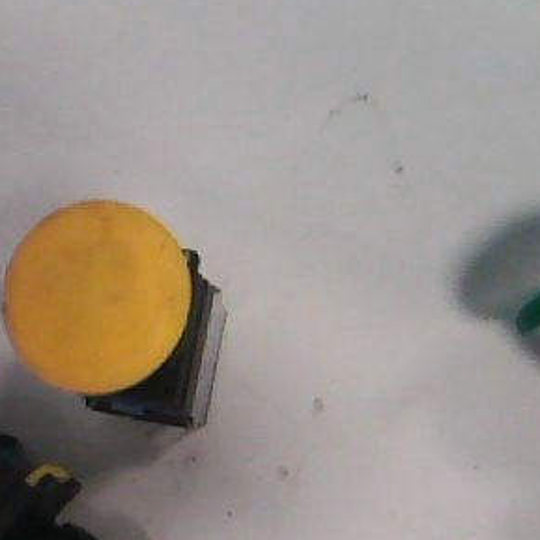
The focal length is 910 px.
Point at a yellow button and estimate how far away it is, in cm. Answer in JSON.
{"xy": [96, 286], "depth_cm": 17.8}
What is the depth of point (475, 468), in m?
0.235
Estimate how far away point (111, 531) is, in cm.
24.5
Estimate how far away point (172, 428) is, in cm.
24.6
